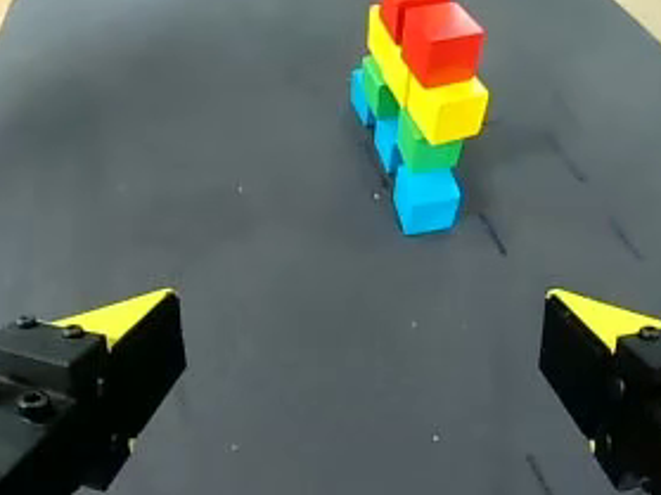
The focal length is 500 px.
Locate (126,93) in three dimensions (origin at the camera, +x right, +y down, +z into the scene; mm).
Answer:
(-166, -115, 366)

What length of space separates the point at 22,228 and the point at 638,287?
1.302 feet

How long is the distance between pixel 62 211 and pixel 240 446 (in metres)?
0.191

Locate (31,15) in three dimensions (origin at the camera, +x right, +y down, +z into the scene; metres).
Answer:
(-0.338, -0.229, 0.438)

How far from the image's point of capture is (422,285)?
0.911 ft

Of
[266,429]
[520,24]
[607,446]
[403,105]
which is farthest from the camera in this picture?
[520,24]

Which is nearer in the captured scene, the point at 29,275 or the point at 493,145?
the point at 29,275

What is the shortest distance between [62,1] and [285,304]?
0.436m

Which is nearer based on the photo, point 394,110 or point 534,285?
point 534,285

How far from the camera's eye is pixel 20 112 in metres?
0.356

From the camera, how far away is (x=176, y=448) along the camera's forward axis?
229mm

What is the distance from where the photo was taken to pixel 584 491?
8.19 inches

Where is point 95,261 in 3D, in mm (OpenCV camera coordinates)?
(-143, 15, 285)

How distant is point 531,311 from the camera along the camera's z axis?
0.265 meters

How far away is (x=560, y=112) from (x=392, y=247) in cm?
18.4

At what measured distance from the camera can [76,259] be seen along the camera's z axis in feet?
0.938

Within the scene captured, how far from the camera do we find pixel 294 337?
26.2 cm

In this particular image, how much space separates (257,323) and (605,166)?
0.259m

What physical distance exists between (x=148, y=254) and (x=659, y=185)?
1.146ft

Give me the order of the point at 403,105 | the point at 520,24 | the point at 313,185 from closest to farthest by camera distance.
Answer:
the point at 403,105 < the point at 313,185 < the point at 520,24

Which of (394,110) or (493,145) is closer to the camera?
(394,110)

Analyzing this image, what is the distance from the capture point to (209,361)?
255 millimetres

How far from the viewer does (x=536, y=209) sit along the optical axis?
0.990 feet
